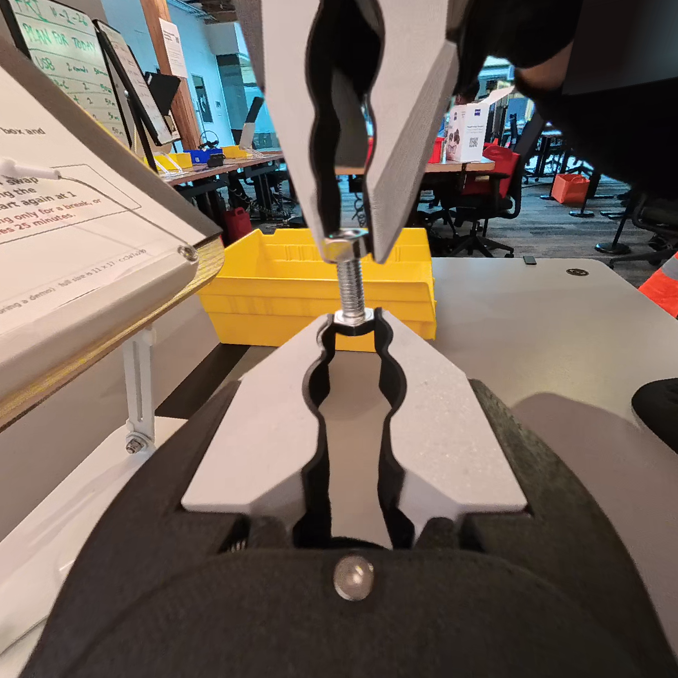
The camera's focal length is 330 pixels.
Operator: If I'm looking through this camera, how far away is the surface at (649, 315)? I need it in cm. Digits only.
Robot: 43.9
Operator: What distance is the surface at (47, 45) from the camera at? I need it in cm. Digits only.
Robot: 86.1
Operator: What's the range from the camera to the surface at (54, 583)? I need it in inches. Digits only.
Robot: 8.4
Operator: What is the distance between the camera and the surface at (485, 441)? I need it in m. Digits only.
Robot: 0.073
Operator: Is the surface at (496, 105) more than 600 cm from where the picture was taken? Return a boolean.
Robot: false
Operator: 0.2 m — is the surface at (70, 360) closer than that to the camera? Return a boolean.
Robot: true
